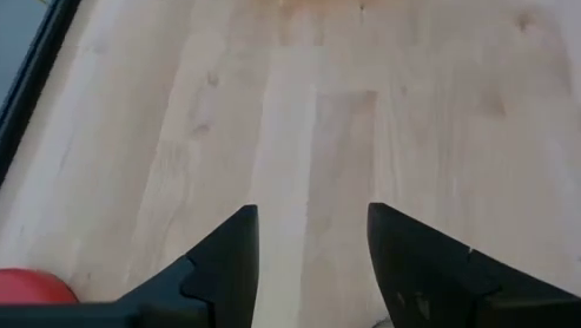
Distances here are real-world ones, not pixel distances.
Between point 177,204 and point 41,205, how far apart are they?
0.135 metres

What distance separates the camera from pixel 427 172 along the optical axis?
0.905ft

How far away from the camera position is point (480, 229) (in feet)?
0.835

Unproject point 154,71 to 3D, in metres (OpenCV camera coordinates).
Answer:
(-0.134, -0.092, 0.369)

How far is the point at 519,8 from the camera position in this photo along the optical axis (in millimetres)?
312

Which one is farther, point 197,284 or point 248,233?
point 248,233

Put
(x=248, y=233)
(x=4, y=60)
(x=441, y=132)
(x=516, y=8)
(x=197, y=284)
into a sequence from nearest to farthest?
(x=197, y=284) → (x=248, y=233) → (x=441, y=132) → (x=516, y=8) → (x=4, y=60)

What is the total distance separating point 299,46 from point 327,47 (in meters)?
0.025

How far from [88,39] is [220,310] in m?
0.436

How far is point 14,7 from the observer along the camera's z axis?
1900 mm

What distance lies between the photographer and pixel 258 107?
0.327 m

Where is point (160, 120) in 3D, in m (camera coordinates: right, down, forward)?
(-0.119, -0.040, 0.344)

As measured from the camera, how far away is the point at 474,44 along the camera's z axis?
0.308 metres

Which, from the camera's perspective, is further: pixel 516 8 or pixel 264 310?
pixel 516 8

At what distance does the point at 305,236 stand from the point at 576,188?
0.179 metres

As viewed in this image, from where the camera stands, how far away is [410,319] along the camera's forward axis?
82mm

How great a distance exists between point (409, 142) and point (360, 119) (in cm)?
4.2

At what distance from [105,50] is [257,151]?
22.2 cm

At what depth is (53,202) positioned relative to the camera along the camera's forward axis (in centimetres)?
33.2

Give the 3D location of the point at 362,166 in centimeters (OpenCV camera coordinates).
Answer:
(5.3, 0.2, 28.7)

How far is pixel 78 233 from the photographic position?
0.316 meters

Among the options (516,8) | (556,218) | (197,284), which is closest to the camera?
(197,284)

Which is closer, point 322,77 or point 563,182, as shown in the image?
point 563,182
